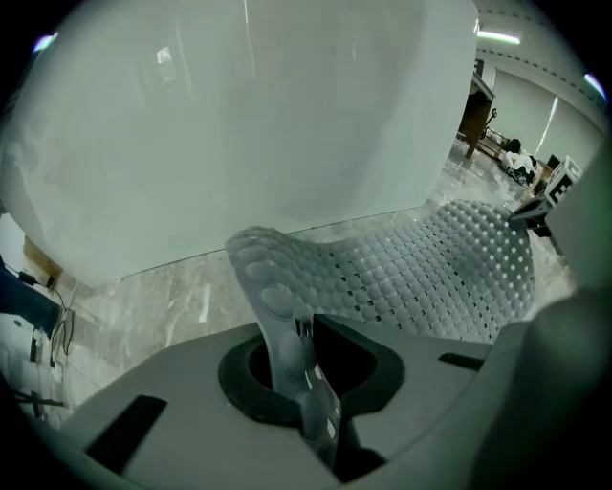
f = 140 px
Operator: What's nearer the camera in this picture, the point at [368, 285] or the white bathtub at [239, 116]?
Robot: The white bathtub at [239, 116].
Operator: How far does the camera sit from the point at [222, 282]?
Robot: 10 inches.
Operator: Depth of the point at [381, 141] from the viewer?
Robot: 8 inches.
Operator: Which is the closer of the two, the point at [212, 133] or the point at [330, 228]?
Robot: The point at [212, 133].
Operator: Estimate the camera's range to the point at [187, 288].
Robot: 10 inches.
Operator: What's the z-distance of the point at [390, 190] from the camera?
Robot: 12 inches.
